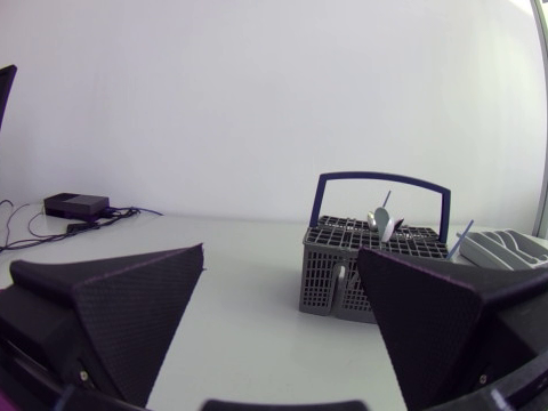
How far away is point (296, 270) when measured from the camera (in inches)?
20.40

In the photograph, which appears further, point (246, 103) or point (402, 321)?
point (246, 103)

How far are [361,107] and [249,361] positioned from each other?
2.450 ft

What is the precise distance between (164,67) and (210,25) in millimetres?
199

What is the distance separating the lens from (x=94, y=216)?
65.9cm

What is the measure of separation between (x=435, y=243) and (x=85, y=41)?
1.21 m

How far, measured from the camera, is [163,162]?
0.77 meters

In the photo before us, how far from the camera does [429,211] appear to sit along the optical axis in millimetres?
833

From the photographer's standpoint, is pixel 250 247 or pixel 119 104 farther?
pixel 119 104

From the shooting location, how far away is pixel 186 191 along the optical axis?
0.79m

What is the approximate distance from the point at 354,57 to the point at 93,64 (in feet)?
3.02

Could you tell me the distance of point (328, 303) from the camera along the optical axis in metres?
0.36

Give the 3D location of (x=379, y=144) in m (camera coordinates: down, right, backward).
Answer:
(-0.195, 0.342, -0.771)

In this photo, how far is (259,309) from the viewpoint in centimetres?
38.1

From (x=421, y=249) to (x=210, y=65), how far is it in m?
0.74

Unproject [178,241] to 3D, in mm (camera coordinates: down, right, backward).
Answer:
(92, -238, -613)

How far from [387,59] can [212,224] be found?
77.6 cm

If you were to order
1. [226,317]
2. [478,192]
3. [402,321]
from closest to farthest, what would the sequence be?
1. [402,321]
2. [226,317]
3. [478,192]

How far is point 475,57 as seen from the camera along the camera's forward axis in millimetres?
685

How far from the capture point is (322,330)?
33.6 cm

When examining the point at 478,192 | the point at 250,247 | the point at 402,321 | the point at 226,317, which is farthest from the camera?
the point at 478,192

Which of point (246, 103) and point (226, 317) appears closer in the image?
point (226, 317)

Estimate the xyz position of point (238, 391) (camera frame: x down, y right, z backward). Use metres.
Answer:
(0.203, -0.041, -0.227)
